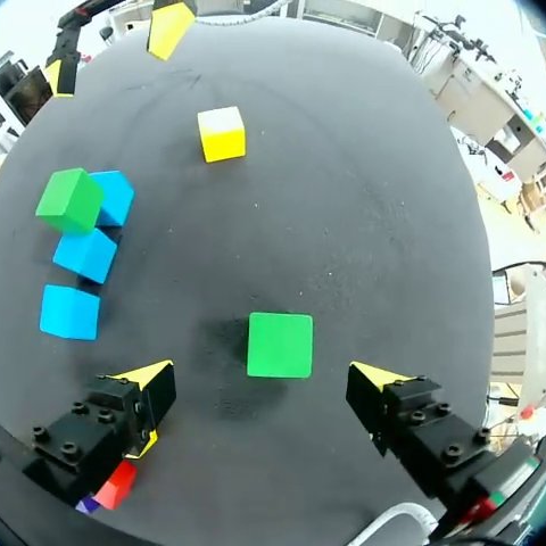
**Question:** Find the true width of the green cube at column 280, row 338. Give it in mm. Answer in JSON.
**Answer:** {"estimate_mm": 29}

**Question:** What depth would a depth sensor at the camera report for the green cube at column 280, row 338? Give it in mm. Answer in JSON.
**Answer:** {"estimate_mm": 107}

**Question:** Which is farther away in this picture, the yellow cube at column 220, row 125 or the blue cube at column 71, row 307? Answer in JSON.
**Answer:** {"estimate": "yellow cube"}

